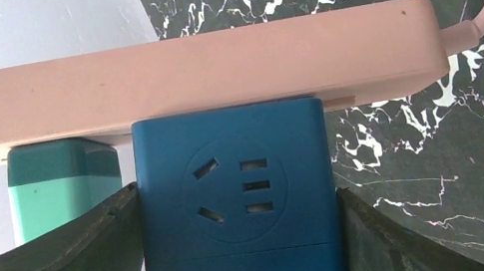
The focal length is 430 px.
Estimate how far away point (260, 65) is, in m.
0.13
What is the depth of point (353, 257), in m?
0.12
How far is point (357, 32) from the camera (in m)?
0.13
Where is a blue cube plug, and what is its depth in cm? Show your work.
Pixel: (233, 165)
Edge pixels: (143, 219), (334, 195)
Size in the image = √((334 − 143)² + (219 − 195)²) = 193 px
True size ≈ 5.7 cm
Depth = focal length × true size / size in the image = 430 × 5.7 / 193 = 12.7 cm
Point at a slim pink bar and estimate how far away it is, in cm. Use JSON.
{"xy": [356, 56], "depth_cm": 13.3}
